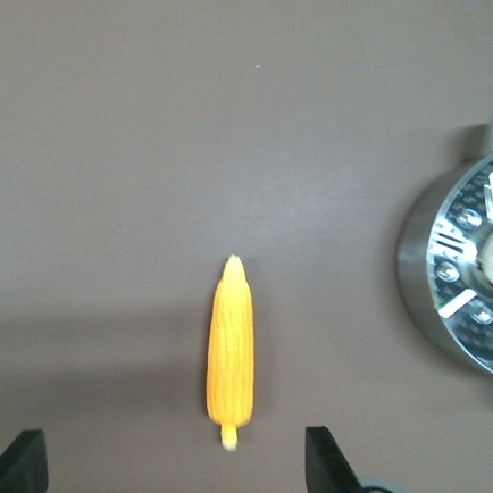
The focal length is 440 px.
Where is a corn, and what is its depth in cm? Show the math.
Position in the image: (230, 379)
Edges: (230, 256), (230, 450)
Span in pixels = 450 − 256 = 194 px
Real span ≈ 21.2 cm
Distance = focal length × real span / span in pixels = 440 × 21.2 / 194 = 48.1 cm
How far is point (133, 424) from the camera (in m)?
0.504
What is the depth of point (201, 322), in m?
0.497
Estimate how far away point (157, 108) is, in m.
0.487
